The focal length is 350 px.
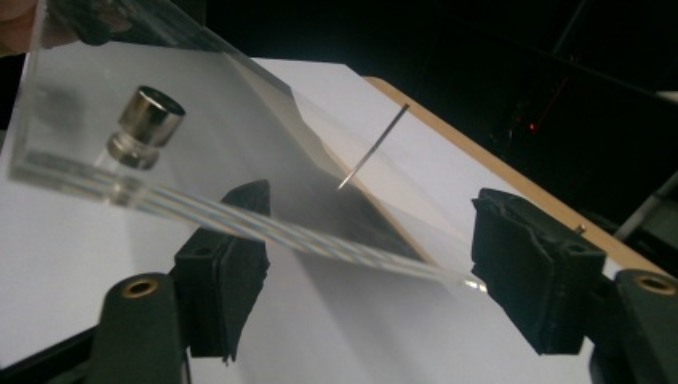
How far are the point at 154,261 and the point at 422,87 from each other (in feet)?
5.088

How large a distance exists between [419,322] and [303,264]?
0.092m

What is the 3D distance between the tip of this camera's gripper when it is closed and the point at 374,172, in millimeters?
280

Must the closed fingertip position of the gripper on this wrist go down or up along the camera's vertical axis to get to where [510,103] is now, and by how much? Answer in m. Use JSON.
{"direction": "up", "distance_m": 0.438}

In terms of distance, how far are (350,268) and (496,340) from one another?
114mm

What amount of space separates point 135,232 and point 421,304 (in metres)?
0.214

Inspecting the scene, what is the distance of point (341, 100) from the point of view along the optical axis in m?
0.554

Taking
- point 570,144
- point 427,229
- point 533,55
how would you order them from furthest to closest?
point 570,144, point 533,55, point 427,229

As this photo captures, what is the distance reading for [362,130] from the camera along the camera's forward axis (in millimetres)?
479

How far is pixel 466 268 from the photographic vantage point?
0.296m

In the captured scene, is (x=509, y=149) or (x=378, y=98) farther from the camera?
(x=509, y=149)

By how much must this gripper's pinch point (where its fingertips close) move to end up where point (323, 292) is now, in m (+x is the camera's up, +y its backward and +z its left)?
(-0.063, -0.131, 0.019)

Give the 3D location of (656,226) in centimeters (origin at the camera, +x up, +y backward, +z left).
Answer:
(-13.9, -138.9, -127.9)

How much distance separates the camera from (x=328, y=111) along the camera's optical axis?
50.8 cm

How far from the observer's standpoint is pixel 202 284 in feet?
0.223

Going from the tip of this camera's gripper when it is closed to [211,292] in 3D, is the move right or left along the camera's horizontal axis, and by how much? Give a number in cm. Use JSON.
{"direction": "left", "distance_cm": 3.4}

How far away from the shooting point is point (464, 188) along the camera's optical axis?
41.5cm

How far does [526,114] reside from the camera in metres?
1.897

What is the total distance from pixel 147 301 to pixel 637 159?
190.3cm

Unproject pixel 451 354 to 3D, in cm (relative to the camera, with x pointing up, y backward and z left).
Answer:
(-10.6, -22.6, -7.4)

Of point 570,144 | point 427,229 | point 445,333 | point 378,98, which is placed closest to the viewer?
point 445,333

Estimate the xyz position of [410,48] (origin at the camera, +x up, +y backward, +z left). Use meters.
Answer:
(0.591, -1.434, -0.297)

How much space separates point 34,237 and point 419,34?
1.466 metres

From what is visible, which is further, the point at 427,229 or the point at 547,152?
the point at 547,152

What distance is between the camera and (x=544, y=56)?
42.05 inches

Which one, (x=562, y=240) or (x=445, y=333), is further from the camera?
(x=445, y=333)

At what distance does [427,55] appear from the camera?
58.79 inches
